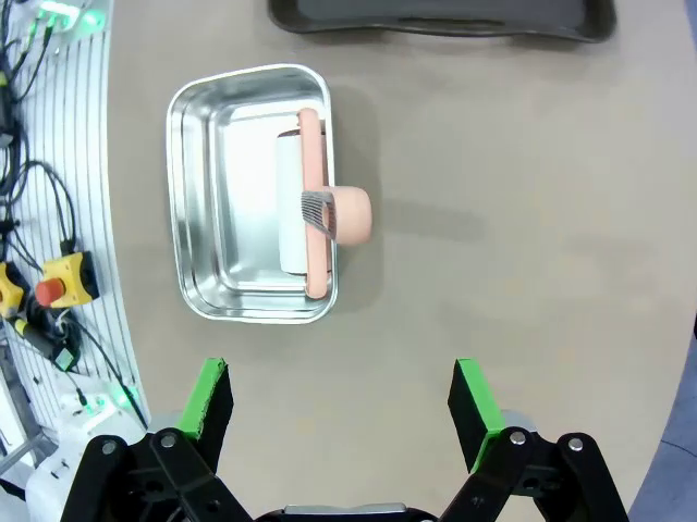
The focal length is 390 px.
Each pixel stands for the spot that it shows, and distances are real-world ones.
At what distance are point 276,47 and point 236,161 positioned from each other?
4.14 inches

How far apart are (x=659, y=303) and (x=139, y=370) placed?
539 mm

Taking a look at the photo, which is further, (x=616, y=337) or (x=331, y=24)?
(x=616, y=337)

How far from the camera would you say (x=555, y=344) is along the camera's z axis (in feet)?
1.025

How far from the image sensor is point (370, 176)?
30.8cm

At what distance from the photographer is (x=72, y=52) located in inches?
18.38

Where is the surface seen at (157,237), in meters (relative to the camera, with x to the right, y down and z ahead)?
(-0.185, -0.029, 0.348)

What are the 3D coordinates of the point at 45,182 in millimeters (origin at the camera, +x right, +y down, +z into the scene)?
(-523, -147, 522)

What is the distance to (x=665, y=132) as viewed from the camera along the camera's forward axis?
25.6 cm

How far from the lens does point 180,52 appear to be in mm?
307

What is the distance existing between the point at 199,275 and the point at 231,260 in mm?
37

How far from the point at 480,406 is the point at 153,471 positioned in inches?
3.63

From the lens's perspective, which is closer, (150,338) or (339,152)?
(339,152)

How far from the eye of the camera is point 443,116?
28.9 cm

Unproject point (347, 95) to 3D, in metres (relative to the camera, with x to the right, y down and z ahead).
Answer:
(-0.002, -0.138, 0.296)

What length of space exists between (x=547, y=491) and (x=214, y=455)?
0.094 m

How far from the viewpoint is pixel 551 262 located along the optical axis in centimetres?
29.9

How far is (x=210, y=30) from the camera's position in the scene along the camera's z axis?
29.9cm

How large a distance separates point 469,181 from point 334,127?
4.55 inches

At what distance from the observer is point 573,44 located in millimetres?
257

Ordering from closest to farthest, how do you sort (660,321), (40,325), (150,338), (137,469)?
(137,469)
(660,321)
(150,338)
(40,325)

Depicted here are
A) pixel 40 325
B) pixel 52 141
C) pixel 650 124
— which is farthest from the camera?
pixel 40 325

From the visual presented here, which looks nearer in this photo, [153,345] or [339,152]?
[339,152]
